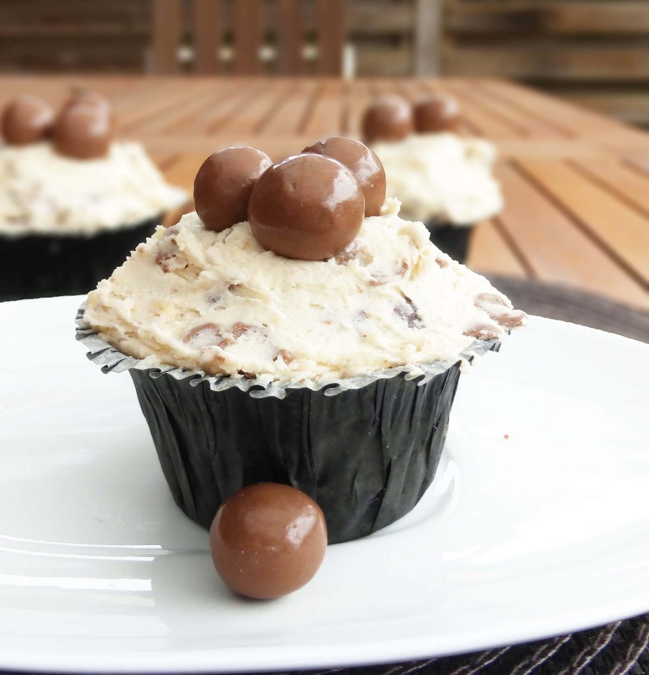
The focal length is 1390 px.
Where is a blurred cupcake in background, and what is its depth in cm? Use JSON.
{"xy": [433, 166], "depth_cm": 37.7}
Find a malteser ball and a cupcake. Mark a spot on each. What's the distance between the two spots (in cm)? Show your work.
Malteser ball: pixel (267, 540), depth ≈ 20.4 cm
Cupcake: pixel (297, 339), depth ≈ 21.9 cm
Gap in the image plane ≈ 3.0 cm
Depth gap = 21.9 - 20.4 = 1.5 cm
Distance = √(gap in the image plane² + depth gap²) = √(3.0² + 1.5²) = 3.4 cm
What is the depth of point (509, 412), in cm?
26.3
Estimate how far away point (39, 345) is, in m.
0.28
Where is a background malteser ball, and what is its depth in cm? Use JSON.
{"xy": [306, 207], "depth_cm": 21.7}
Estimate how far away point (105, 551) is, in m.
0.22
